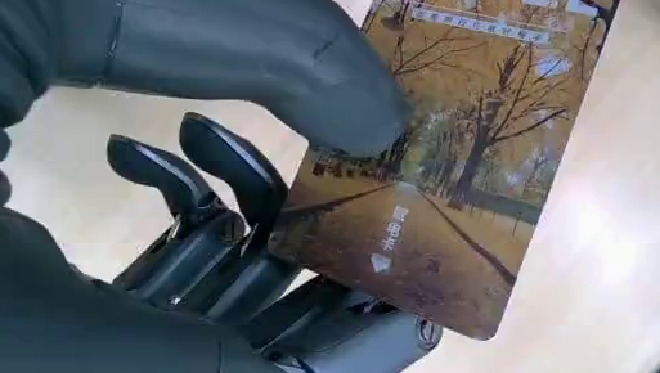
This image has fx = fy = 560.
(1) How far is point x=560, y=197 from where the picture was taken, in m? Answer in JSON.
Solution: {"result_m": 0.341}
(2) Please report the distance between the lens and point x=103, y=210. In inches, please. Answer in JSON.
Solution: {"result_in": 8.8}
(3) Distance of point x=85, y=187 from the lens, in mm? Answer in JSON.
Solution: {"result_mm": 216}
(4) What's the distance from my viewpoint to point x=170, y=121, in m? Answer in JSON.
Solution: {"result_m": 0.218}
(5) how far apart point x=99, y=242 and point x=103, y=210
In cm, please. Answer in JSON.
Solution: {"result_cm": 1.4}
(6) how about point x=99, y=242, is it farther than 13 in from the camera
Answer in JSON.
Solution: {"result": false}
